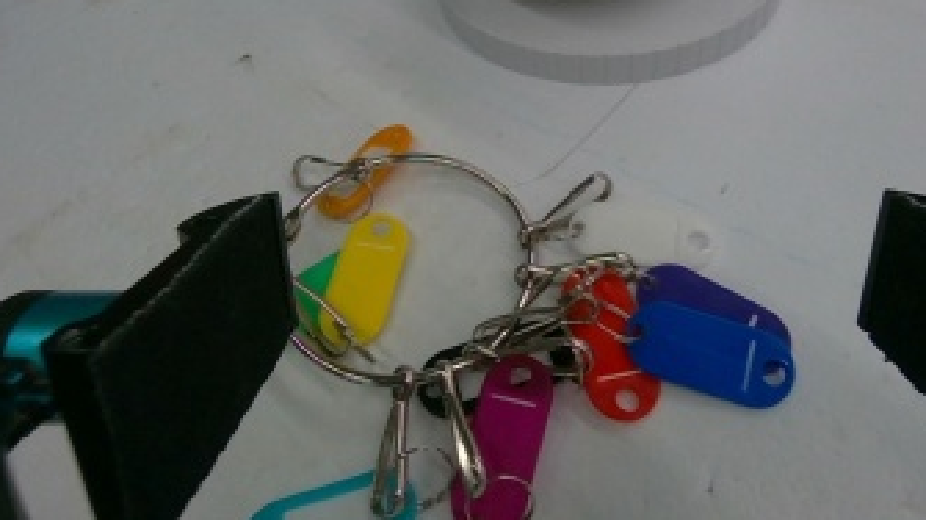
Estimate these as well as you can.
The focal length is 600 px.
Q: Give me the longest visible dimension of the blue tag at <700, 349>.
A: Probably 4.6cm.
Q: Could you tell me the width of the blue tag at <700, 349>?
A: Probably around 2.1cm.
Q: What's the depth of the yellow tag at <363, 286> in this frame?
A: Around 19.6cm.
